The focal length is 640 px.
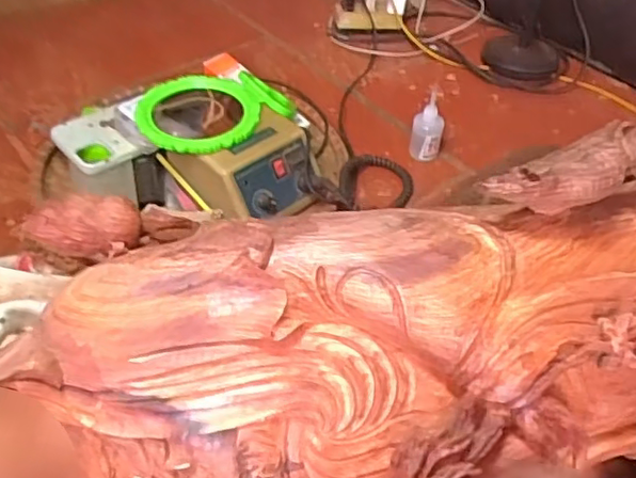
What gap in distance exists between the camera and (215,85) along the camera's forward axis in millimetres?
710

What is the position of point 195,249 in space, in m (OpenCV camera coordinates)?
(-0.046, 0.004, 0.240)

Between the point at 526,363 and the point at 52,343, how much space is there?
174 mm

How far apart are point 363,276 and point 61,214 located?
128 mm

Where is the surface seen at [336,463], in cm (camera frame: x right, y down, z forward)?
(0.7, 8.4, 24.0)

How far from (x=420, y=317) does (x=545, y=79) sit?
0.76 meters

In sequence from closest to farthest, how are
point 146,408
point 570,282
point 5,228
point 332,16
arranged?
point 146,408, point 570,282, point 5,228, point 332,16

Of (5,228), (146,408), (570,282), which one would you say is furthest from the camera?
(5,228)

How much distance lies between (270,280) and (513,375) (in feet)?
0.32

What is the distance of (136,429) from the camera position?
22.9 centimetres

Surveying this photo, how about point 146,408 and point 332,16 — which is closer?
point 146,408

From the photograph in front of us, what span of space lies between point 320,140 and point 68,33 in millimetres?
437

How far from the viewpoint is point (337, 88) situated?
2.952 ft

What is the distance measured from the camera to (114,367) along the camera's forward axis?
0.747ft

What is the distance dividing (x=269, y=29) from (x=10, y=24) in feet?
1.20

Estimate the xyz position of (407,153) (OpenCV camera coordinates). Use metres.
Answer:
(0.107, -0.103, 0.771)

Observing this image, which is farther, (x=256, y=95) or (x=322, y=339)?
(x=256, y=95)

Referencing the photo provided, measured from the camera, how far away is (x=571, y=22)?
910mm

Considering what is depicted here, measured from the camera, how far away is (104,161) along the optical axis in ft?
2.17

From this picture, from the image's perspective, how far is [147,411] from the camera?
0.753 ft

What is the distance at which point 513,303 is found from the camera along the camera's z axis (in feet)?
0.81

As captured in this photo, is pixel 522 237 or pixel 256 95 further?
pixel 256 95

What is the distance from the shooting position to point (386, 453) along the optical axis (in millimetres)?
244
